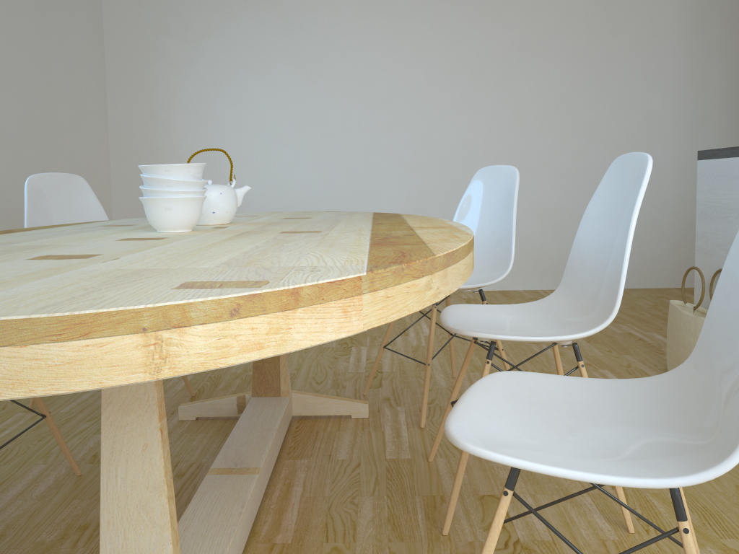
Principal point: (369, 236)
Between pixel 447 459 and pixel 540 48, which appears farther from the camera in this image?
pixel 540 48

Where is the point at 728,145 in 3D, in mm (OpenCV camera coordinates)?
(2733, -696, 4862)

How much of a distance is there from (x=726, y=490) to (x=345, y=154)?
11.9 feet

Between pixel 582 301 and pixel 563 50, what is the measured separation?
11.8 ft

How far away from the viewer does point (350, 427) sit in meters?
2.19

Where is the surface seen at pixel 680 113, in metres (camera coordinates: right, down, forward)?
(2.36, -0.94, 4.85)

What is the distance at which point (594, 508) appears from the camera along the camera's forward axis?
1.62m

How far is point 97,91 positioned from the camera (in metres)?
4.71

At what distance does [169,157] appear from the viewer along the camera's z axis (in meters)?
4.91

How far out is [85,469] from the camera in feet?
6.23

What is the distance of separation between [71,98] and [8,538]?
343 cm

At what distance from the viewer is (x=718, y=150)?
2.50 meters

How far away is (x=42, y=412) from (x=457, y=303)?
121 inches

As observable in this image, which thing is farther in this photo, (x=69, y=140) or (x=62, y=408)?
(x=69, y=140)

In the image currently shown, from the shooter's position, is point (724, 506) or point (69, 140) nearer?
point (724, 506)

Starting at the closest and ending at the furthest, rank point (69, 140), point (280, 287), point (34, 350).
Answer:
point (34, 350) → point (280, 287) → point (69, 140)

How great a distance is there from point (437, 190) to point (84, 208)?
2850 millimetres

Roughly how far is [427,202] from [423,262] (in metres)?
4.09

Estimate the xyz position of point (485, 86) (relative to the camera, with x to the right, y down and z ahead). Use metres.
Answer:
(0.88, -1.14, 4.85)

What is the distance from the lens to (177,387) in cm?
267

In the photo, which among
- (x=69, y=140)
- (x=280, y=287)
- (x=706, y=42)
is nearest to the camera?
(x=280, y=287)

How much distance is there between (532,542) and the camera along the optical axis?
4.84 feet

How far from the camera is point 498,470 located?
6.05 ft
